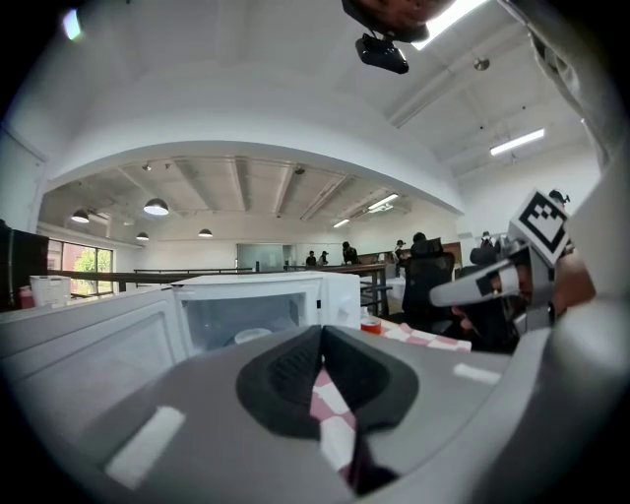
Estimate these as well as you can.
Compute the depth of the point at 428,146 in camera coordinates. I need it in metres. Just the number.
2.66

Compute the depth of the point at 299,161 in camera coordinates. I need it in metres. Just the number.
1.61

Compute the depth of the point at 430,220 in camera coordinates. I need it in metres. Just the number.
4.49

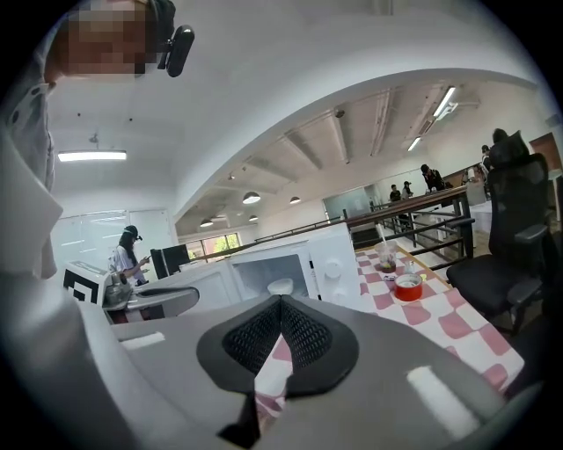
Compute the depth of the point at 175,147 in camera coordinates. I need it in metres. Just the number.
2.58

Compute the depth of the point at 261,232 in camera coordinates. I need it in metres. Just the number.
7.34

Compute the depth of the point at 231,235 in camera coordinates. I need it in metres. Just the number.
6.46

